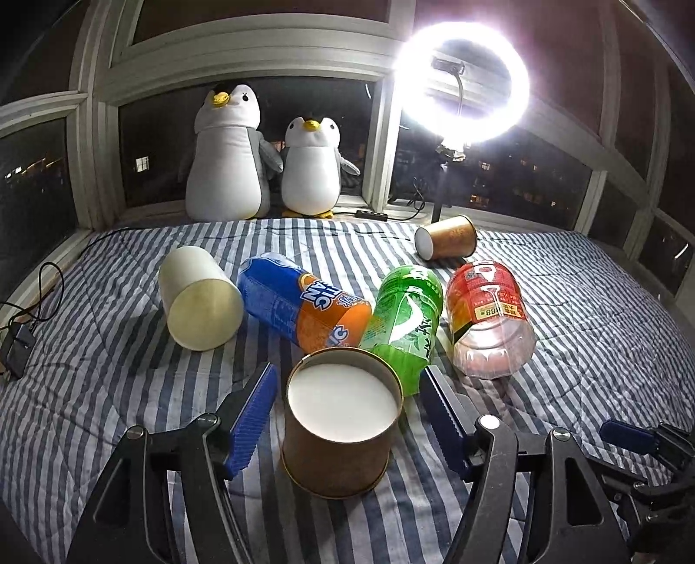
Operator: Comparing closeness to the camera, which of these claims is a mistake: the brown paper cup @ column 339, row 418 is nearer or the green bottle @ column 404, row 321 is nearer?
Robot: The green bottle is nearer
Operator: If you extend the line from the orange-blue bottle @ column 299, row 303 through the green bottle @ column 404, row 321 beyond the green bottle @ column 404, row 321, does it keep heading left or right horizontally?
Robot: Right
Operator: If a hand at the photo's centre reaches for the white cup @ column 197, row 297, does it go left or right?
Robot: Left
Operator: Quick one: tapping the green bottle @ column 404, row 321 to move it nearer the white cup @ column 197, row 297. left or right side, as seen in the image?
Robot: Right
